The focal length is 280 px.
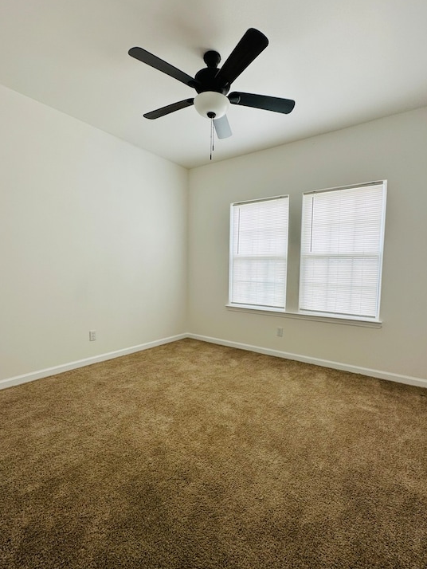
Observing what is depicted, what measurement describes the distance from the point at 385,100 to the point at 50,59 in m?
2.86

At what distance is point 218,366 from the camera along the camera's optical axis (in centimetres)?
331

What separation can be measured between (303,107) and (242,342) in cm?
291

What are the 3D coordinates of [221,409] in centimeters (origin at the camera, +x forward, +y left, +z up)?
(232, -7, -104)

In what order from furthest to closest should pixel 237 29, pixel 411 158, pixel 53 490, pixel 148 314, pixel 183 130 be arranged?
1. pixel 148 314
2. pixel 183 130
3. pixel 411 158
4. pixel 237 29
5. pixel 53 490

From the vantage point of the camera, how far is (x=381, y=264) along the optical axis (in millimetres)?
2955

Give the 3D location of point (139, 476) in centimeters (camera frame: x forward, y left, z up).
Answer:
(156, 41, -108)

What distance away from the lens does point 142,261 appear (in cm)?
399

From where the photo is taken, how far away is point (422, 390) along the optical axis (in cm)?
266

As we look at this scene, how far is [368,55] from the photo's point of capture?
6.79ft

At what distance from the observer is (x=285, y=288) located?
3.68m

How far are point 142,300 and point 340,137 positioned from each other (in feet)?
10.5

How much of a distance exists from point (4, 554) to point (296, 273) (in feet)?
10.9

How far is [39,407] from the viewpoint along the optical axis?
7.74 ft

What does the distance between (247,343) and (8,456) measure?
287 cm

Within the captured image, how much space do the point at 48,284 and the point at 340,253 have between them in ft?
10.6

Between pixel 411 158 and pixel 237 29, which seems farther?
pixel 411 158

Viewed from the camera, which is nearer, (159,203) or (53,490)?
(53,490)

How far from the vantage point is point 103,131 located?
11.3 feet

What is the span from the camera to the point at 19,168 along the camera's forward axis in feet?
9.11

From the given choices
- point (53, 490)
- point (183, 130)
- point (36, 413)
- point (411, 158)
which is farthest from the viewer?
point (183, 130)

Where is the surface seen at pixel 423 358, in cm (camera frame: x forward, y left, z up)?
(274, -210, -74)

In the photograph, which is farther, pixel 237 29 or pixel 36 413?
pixel 36 413
